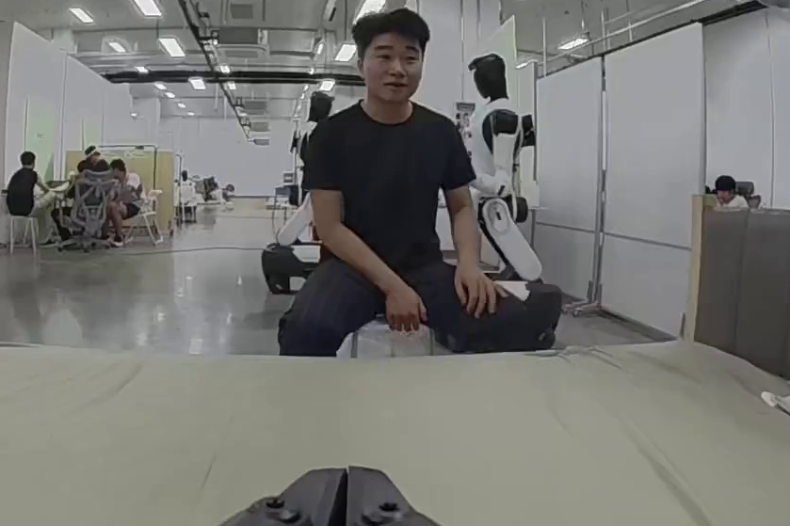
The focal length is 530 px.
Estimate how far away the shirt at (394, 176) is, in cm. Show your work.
True size ≈ 45.0 cm
Opposite edges: (346, 225), (449, 120)
Size in pixels = √((449 − 346)² + (225 − 120)²) = 147 px
Distance from the camera = focal length × true size / size in pixels = 530 × 45.0 / 147 = 162.2 cm
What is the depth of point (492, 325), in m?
1.48
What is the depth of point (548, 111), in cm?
415.8
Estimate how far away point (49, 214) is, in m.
6.11
